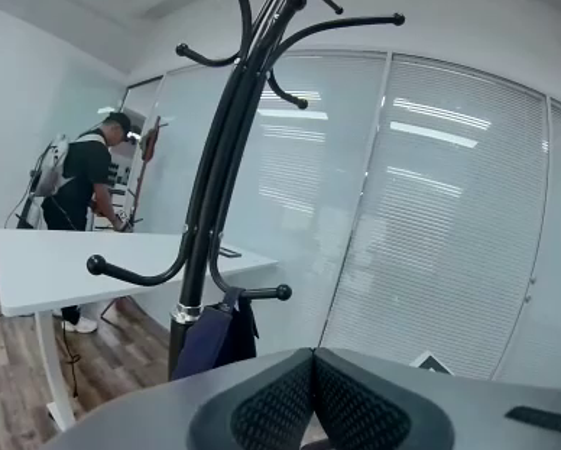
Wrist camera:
Between pixel x=454, y=384 and the coat rack at x=227, y=148, the one closer to the camera is pixel x=454, y=384.
The segment joining pixel x=177, y=143 and the coat rack at x=227, y=148 has a length of one hundred eighty-five centimetres.
In the comparison between pixel x=496, y=239 and pixel x=258, y=307, the closer to the camera is pixel x=496, y=239.
